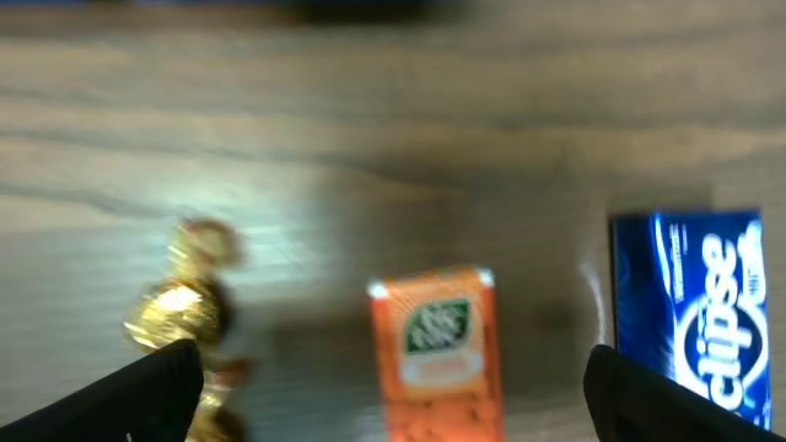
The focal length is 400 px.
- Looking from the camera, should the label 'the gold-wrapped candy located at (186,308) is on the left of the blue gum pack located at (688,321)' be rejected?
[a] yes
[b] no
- b
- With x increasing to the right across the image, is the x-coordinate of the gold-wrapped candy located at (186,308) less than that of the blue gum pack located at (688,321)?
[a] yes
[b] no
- a
